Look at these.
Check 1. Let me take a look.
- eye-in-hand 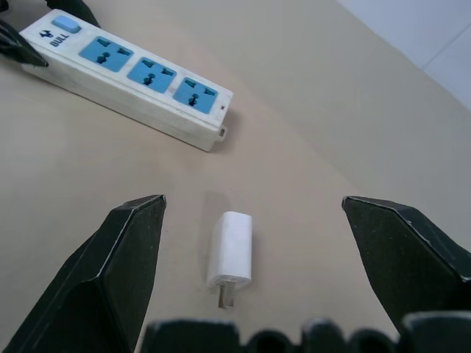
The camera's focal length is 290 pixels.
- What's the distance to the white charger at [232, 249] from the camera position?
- Around 19.8 centimetres
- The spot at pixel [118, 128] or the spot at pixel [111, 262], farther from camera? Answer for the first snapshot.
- The spot at pixel [118, 128]
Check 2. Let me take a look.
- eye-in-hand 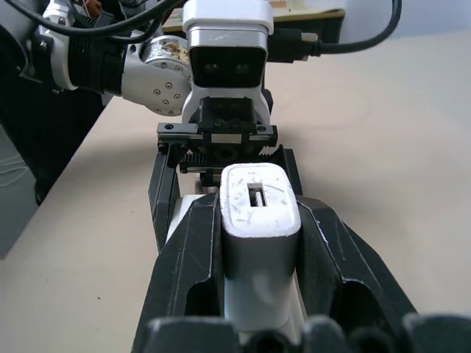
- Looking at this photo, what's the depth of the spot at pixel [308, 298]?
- Around 7.3 centimetres
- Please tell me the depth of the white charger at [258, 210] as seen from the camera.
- Around 8.1 centimetres
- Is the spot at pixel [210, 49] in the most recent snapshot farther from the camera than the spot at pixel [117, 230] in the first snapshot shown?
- Yep
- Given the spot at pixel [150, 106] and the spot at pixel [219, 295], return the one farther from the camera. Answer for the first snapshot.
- The spot at pixel [150, 106]
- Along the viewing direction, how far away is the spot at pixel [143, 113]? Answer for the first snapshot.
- Around 25.1 centimetres
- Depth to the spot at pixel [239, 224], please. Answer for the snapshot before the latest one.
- Around 21.1 centimetres
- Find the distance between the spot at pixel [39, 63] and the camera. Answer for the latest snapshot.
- Around 23.7 centimetres
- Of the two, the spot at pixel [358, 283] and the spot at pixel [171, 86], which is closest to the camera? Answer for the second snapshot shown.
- The spot at pixel [358, 283]
